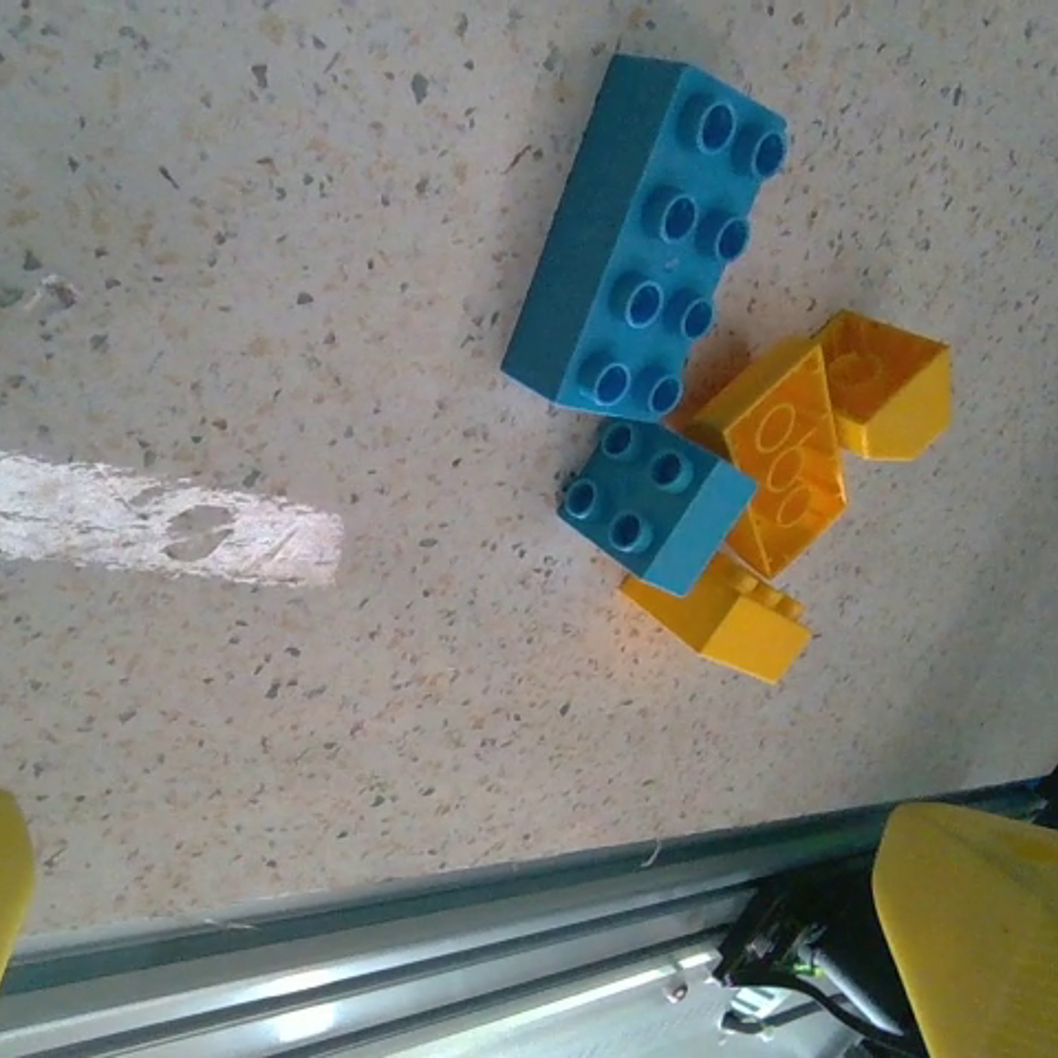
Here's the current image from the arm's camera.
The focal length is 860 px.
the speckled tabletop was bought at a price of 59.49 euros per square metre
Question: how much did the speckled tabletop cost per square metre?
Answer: It cost 59.49 euros per square metre.

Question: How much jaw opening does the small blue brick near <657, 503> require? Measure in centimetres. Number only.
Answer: 3.6

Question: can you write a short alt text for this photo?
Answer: Blue and yellow toy bricks lie clustered on a speckled surface, seen between a gripper's yellow fingertips.

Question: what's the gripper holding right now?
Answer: nothing

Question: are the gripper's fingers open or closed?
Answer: open

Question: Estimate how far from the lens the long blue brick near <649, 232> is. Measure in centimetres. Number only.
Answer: 15.6

